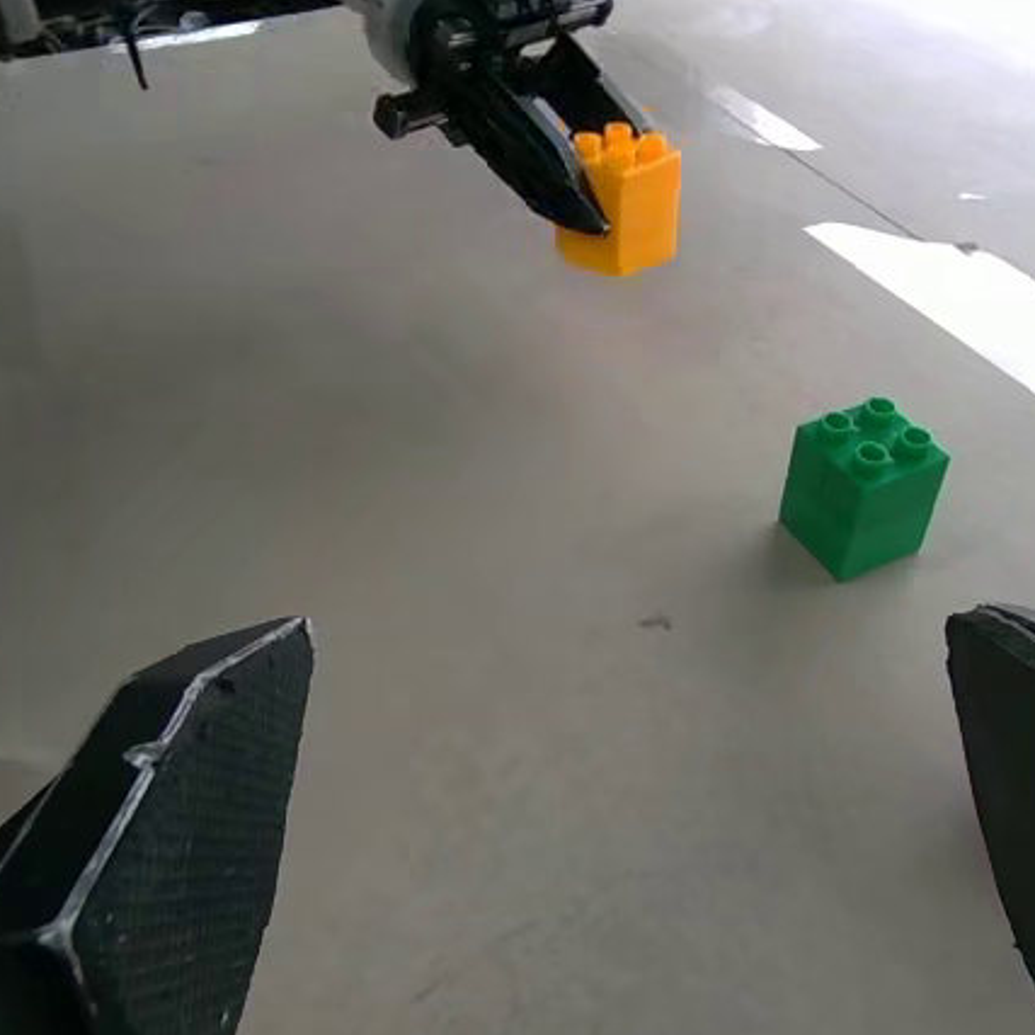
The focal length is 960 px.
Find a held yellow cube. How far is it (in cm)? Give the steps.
Position in the image: (621, 192)
Opposite edges: (609, 274), (638, 134)
Apparent span = sqrt((638 - 609)^2 + (274 - 134)^2) = 143 px
Actual span ≈ 4.9 cm
Distance from the camera = focal length * actual span / apparent span = 960 * 4.9 / 143 = 32.9 cm
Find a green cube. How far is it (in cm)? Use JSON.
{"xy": [866, 483], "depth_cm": 25.3}
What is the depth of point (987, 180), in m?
0.457
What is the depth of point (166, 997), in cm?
6.5
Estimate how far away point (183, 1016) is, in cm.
6.7
